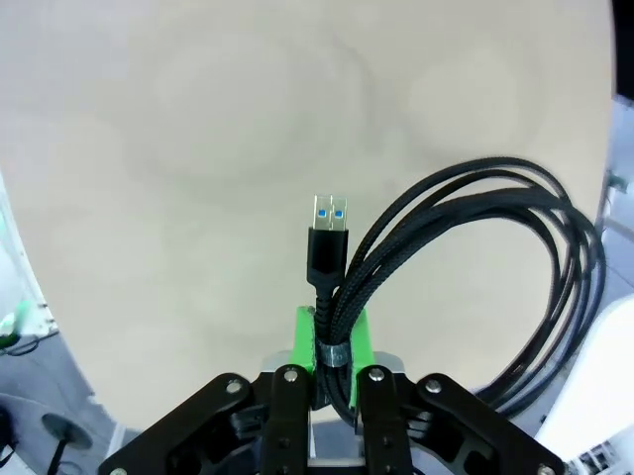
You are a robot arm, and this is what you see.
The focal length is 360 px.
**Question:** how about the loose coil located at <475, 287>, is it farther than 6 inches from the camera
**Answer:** yes

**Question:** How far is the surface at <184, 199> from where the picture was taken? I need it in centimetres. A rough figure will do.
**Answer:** 26 centimetres or so.

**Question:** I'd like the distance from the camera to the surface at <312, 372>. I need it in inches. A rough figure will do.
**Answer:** Around 4 inches.

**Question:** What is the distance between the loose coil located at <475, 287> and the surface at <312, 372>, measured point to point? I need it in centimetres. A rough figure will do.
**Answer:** It comes to 27 centimetres.

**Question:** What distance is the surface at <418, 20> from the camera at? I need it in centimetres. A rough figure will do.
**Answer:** The camera is 22 centimetres from the surface at <418, 20>.

